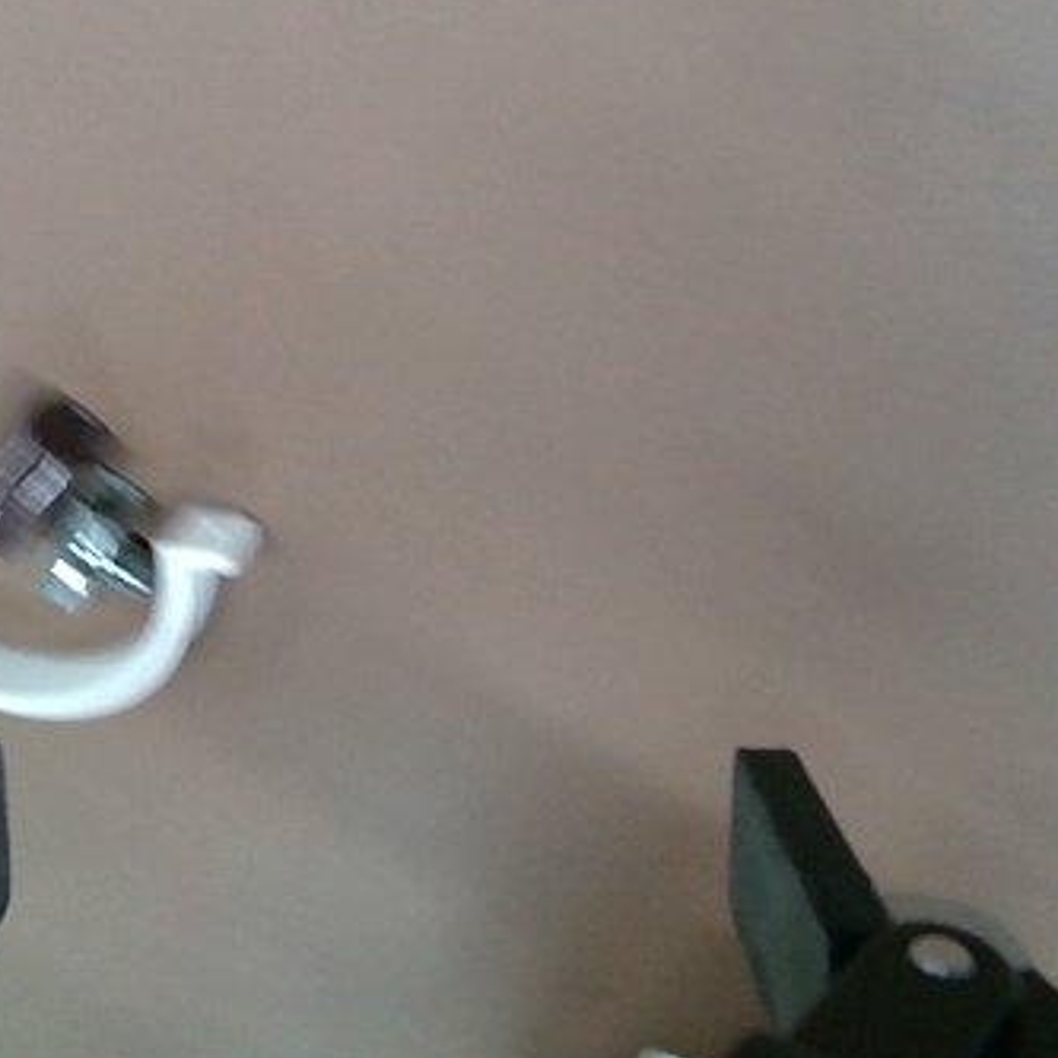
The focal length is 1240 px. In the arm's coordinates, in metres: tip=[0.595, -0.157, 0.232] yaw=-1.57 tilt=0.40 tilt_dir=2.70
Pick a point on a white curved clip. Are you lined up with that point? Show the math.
White curved clip: at (204, 544)
Spot straight below the gripper: (547, 220)
Error right in the picture ≈ -0.118 m
Error up in the picture ≈ -0.124 m
Picture right, in the arm's axes = (cos(yaw), sin(yaw)) = (cos(-1.57), sin(-1.57)) = (0.001, -1.000)
Picture up, in the arm's axes = (-sin(yaw), cos(yaw)) = (1.000, 0.001)
Move = error right × picture right + error up × picture up = -0.118 × (0.001, -1.000) + (-0.124) × (1.000, 0.001) = (-0.124, 0.118) m
Goal = tip + move = (0.595, -0.157) + (-0.124, 0.118) = (0.471, -0.039) m
Length of the move = √((-0.124)² + 0.118²) = 0.171 m
Lined up (within 0.02 m)? 0.171 ≥ 0.02, so no
